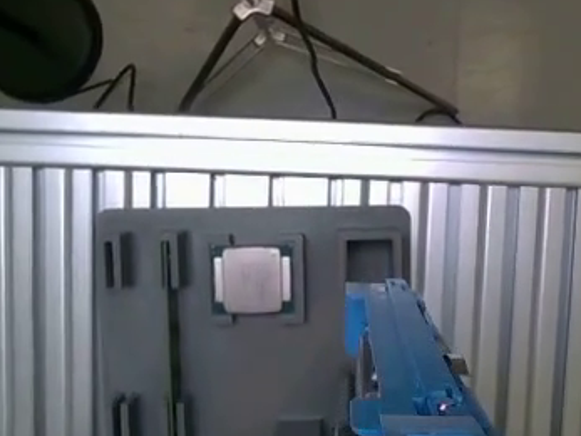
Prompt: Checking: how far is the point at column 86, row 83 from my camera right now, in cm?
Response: 130.8cm

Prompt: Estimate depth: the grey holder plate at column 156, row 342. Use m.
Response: 0.448m

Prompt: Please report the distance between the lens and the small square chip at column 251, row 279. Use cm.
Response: 42.9cm

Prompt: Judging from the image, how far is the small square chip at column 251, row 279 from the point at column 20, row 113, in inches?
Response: 7.4in

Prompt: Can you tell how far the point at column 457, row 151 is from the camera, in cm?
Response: 44.1cm

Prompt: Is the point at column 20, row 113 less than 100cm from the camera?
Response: yes

